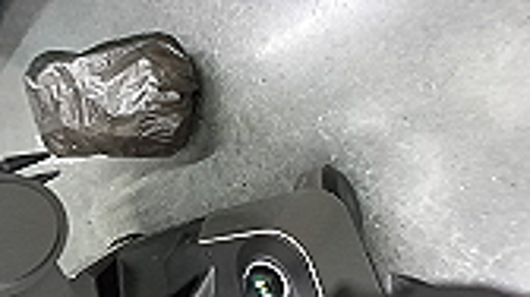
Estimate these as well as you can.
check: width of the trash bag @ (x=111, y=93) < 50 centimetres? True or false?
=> true
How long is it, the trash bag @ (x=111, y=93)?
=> 32.6 centimetres
